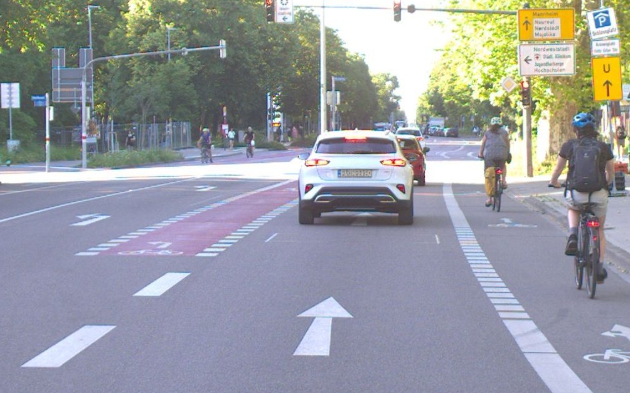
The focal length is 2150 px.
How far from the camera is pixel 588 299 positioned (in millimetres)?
20002

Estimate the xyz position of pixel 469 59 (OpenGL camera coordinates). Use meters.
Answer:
(5.25, 4.65, -73.23)

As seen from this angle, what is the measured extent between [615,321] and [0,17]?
44.5m

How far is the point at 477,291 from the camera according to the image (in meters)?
21.0

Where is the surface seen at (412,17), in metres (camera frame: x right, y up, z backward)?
(3.17, 5.75, -69.63)

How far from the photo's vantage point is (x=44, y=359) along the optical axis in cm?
1460

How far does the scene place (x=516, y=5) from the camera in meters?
71.3

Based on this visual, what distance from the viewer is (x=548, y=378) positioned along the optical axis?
1388 centimetres

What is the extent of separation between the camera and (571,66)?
2724 inches

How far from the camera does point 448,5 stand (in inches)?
2743

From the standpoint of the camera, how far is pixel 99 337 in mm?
16095

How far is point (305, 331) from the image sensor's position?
1682 cm

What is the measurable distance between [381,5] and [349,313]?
52.3 m

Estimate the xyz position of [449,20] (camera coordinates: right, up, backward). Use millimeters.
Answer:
(4611, 5999, -73573)
